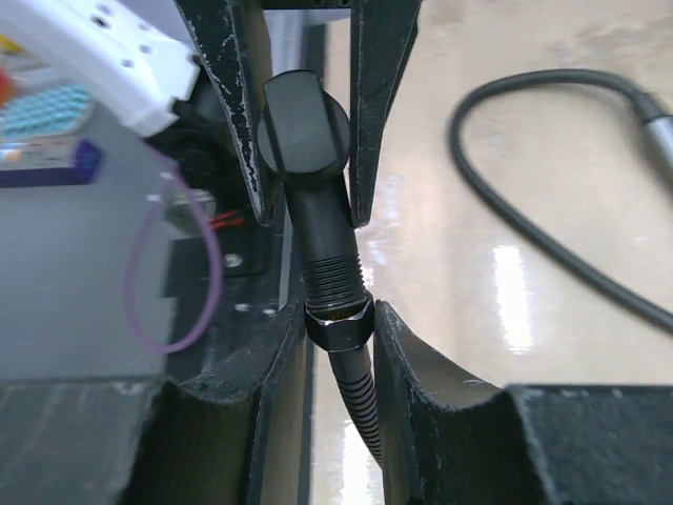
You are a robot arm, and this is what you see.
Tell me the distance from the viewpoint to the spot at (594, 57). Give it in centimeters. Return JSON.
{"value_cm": 42}
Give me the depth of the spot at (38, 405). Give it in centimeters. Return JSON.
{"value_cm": 3}
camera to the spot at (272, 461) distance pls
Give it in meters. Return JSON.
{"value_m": 0.07}
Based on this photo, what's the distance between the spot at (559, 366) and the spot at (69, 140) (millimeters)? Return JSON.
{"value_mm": 578}
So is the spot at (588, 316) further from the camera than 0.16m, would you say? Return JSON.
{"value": true}
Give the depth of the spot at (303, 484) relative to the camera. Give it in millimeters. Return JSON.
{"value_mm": 328}
